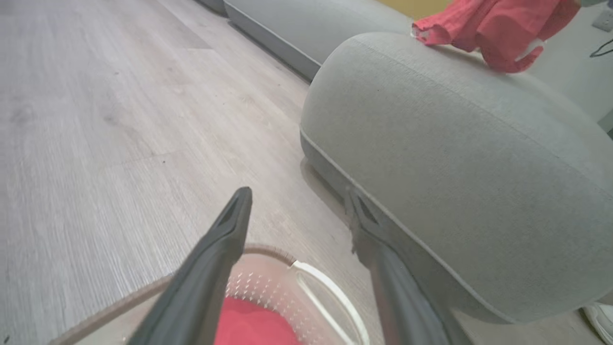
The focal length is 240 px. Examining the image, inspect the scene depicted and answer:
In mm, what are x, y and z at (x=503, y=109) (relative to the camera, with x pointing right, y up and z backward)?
(285, 79, -323)

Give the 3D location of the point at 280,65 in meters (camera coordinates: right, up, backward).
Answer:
(-0.119, 0.508, -1.193)

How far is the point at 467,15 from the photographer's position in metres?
0.368

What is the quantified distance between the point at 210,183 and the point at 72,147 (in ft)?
0.964

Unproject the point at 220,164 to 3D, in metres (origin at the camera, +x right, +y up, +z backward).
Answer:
(-0.204, 0.000, -0.570)

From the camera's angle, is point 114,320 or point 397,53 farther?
point 397,53

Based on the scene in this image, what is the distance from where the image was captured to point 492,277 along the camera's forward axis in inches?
13.58

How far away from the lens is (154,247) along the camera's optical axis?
1.270 feet

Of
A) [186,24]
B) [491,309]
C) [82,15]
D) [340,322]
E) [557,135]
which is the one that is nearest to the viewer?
[340,322]

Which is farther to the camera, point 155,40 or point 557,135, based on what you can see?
point 155,40

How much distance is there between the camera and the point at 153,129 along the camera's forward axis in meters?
0.588

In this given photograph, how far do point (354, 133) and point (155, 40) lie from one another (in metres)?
1.011

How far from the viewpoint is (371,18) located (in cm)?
84.6

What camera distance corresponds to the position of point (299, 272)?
274mm

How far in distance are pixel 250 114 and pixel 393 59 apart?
50.0 cm

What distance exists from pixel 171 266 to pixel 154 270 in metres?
0.024

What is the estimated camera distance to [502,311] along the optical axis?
0.353m

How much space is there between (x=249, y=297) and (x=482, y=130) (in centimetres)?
40.3

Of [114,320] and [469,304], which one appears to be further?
[469,304]

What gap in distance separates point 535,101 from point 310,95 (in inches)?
15.27

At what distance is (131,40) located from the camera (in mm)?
903

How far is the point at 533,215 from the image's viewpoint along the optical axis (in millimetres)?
295

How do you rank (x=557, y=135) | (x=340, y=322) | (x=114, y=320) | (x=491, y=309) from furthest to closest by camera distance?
(x=491, y=309)
(x=557, y=135)
(x=340, y=322)
(x=114, y=320)
